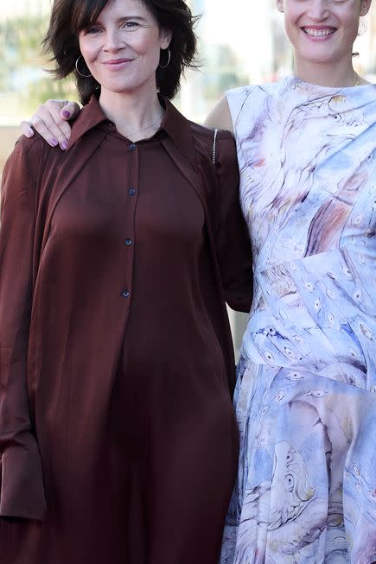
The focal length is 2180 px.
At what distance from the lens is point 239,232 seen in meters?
4.21

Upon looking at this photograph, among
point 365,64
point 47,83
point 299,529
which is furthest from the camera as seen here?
point 47,83

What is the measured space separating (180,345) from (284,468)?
0.30 meters

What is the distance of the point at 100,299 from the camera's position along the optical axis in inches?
160

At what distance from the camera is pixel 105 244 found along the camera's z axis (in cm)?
404

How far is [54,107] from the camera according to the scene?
4177 millimetres

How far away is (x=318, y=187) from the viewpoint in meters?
4.06

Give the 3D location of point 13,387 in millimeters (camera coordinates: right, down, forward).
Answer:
(-327, 197, 4089)

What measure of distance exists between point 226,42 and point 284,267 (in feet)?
27.4

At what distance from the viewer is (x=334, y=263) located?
4.05m

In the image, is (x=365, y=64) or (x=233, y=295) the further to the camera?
(x=365, y=64)

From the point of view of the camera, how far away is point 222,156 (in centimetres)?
419

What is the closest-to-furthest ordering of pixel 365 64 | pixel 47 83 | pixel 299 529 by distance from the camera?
pixel 299 529 → pixel 365 64 → pixel 47 83

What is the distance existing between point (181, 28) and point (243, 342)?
62 cm

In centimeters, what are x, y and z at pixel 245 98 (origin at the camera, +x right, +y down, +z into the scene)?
(11, -35, 425)

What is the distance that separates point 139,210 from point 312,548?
2.33 ft

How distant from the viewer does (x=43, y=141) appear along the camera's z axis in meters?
4.14

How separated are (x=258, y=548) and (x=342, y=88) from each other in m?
0.88

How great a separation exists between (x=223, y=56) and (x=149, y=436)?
841 centimetres

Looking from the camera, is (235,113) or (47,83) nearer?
(235,113)

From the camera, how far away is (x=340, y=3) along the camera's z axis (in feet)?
13.5

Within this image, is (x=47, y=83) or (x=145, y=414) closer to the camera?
(x=145, y=414)

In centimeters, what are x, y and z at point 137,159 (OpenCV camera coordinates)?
(-10, -23, 410)
